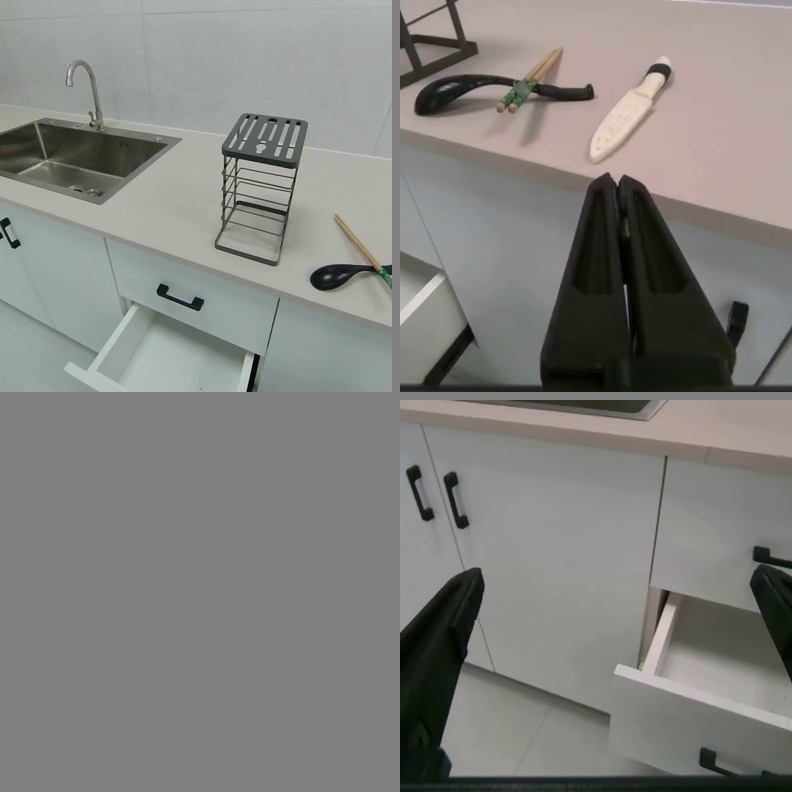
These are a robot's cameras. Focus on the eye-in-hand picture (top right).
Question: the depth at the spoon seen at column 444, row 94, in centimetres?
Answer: ~31.1 centimetres.

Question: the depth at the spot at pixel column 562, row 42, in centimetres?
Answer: ~51.5 centimetres.

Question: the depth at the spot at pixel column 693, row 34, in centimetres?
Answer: ~54.6 centimetres.

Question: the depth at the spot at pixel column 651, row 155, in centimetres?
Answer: ~26.9 centimetres.

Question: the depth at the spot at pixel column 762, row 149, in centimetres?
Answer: ~27.5 centimetres.

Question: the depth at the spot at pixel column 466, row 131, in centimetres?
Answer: ~30.1 centimetres.

